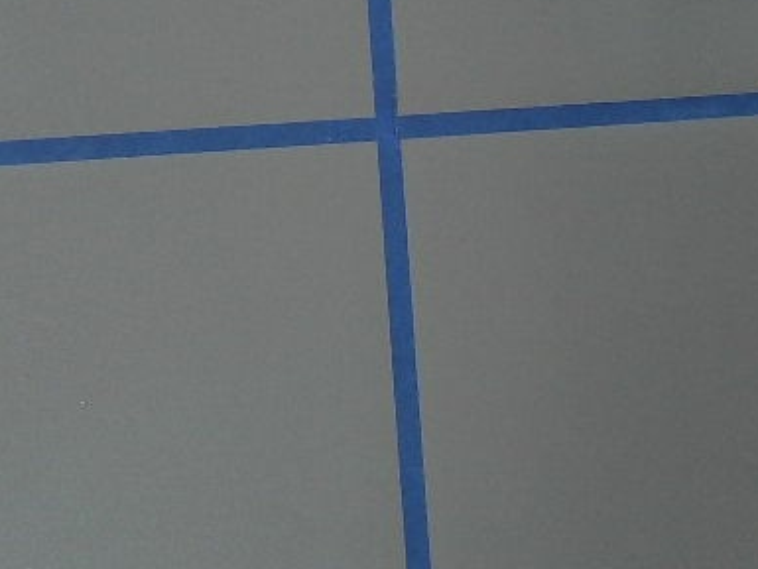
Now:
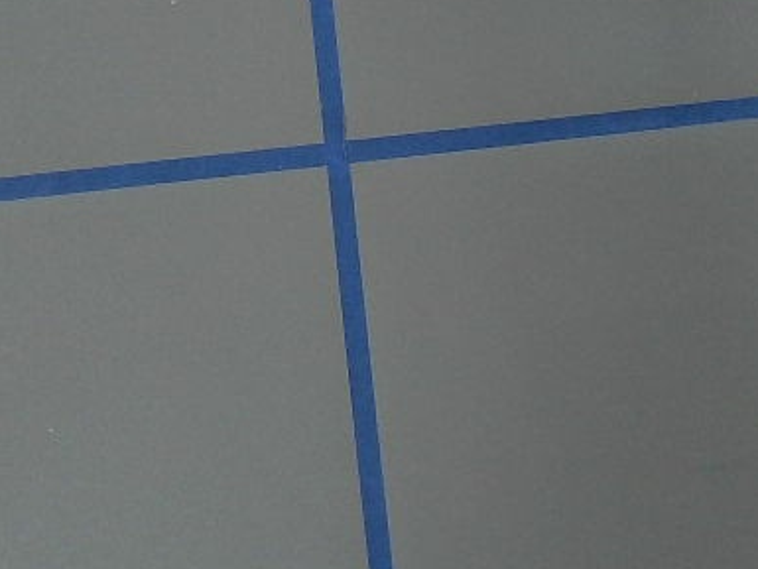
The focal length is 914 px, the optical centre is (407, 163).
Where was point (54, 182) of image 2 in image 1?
[91, 146]
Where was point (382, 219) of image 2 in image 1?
[432, 199]
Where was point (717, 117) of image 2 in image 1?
out of view
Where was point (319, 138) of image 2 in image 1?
[370, 112]
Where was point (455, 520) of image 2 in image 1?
[496, 513]
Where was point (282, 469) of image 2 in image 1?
[319, 454]
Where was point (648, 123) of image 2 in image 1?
[711, 110]
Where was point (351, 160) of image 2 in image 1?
[402, 136]
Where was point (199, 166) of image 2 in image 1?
[244, 136]
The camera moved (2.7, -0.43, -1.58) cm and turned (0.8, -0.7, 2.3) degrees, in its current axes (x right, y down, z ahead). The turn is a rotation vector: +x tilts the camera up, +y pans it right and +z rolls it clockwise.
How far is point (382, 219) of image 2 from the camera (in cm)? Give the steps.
Same point in image 1: (432, 199)
Lens distortion: small
With the camera's turn undone = (432, 199) rotated by (-0.8, 0.7, -2.3) degrees = (445, 211)
Disparity in x = 445 − 382 = 63 px
Pixels from centre = 445 − 407 = 38 px
Depth = (focal length × move right − pixels from centre × move ahead) ÷ disparity = (914 × 2.7 − 38 × (-1.58)) ÷ 63 = (2467.8 − (-60.04)) ÷ 63 = 2527.84 ÷ 63 = 40.1 cm
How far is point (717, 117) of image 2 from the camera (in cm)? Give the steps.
Same point in image 1: out of view, so can't triangulate
Depth by eye ≈ 40.6 cm
